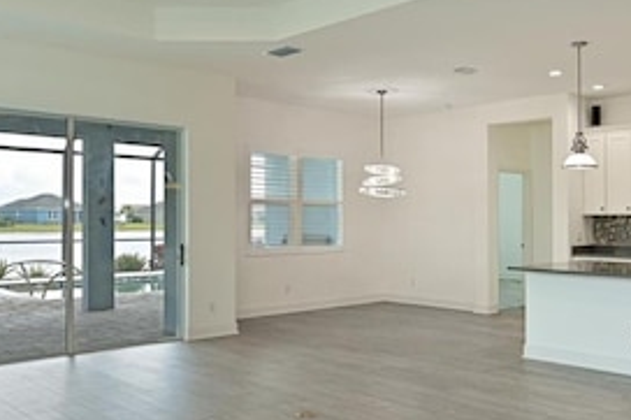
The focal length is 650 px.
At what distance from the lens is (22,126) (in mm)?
6941

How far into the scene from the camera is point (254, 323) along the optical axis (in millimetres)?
8829

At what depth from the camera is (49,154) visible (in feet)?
23.3

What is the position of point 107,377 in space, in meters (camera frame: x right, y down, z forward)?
(-1.80, 1.49, 5.94)

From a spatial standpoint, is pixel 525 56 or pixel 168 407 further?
pixel 525 56

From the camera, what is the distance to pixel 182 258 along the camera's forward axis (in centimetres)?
778

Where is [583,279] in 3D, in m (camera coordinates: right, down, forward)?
(2.50, 0.65, 5.81)

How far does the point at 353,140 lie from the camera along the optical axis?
10.7 meters

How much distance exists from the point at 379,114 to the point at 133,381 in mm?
6334

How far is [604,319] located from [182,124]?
5017 millimetres

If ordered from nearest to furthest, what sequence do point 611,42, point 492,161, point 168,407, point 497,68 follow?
point 168,407, point 611,42, point 497,68, point 492,161

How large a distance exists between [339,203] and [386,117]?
1631 millimetres

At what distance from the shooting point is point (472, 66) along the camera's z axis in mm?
7210

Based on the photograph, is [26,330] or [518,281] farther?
[518,281]

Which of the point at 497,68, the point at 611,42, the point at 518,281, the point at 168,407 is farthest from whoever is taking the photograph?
the point at 518,281

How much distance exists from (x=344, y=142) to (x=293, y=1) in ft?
14.9

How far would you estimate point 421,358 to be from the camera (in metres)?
6.43

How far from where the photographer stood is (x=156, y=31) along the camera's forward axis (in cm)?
658

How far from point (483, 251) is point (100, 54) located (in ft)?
18.8

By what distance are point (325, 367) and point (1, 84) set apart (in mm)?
4101

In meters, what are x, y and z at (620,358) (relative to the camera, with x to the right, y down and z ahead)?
(2.73, 1.32, 5.51)

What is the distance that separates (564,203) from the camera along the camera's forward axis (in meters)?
8.55

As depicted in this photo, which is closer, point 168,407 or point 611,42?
point 168,407
